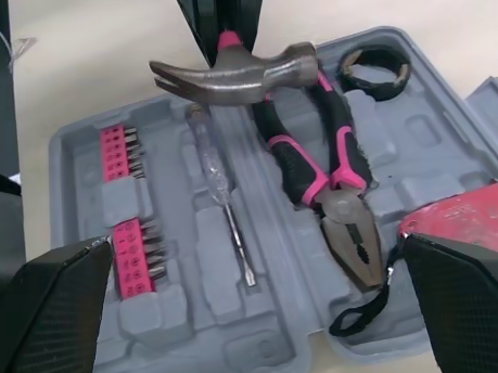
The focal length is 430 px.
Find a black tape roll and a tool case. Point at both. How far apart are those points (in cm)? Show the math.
Black tape roll: at (381, 55), depth ≈ 27.5 cm
Tool case: at (200, 345), depth ≈ 21.2 cm
Gap in the image plane ≈ 20.4 cm
Depth gap = 27.5 - 21.2 = 6.3 cm
Distance = sqrt(gap in the image plane^2 + depth gap^2) = sqrt(20.4^2 + 6.3^2) = 21.4 cm
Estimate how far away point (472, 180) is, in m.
0.227
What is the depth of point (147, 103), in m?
0.283
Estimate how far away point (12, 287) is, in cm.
6.8
